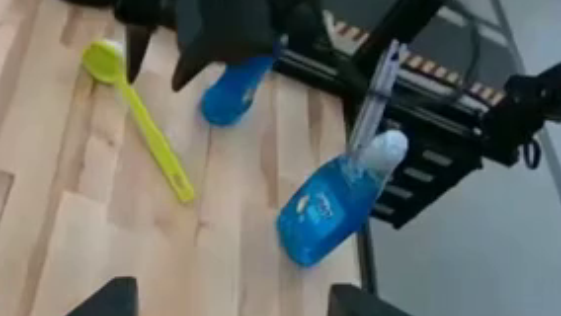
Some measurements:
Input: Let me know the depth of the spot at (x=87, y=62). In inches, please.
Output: 25.5 in
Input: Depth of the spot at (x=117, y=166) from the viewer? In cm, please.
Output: 60.0 cm
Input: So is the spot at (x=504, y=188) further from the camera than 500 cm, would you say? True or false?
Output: False
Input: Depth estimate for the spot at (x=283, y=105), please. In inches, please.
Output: 30.9 in
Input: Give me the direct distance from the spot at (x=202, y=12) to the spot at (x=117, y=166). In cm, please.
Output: 27.8 cm
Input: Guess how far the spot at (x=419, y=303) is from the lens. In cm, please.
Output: 195.2 cm
